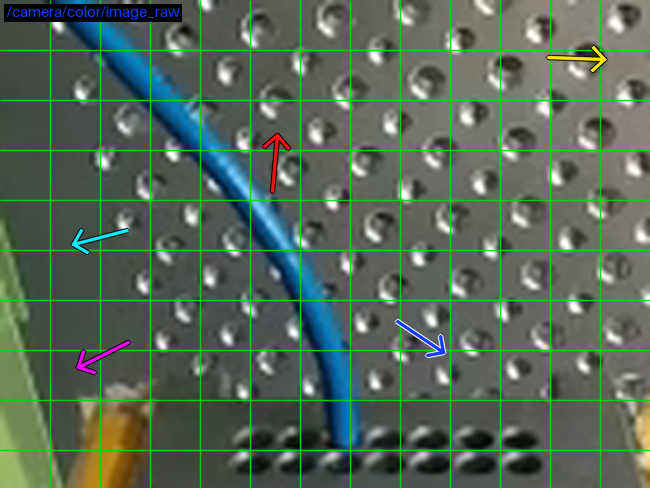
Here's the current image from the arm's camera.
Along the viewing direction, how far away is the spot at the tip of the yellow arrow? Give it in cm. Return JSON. {"value_cm": 35.3}
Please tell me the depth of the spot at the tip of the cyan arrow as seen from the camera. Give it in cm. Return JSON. {"value_cm": 40.4}
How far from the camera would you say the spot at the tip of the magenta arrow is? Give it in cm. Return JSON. {"value_cm": 42.6}
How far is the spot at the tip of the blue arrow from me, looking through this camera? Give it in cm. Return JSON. {"value_cm": 40.3}
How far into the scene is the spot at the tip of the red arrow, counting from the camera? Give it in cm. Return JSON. {"value_cm": 37.6}
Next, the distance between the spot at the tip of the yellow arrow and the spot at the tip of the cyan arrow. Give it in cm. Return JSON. {"value_cm": 15.6}
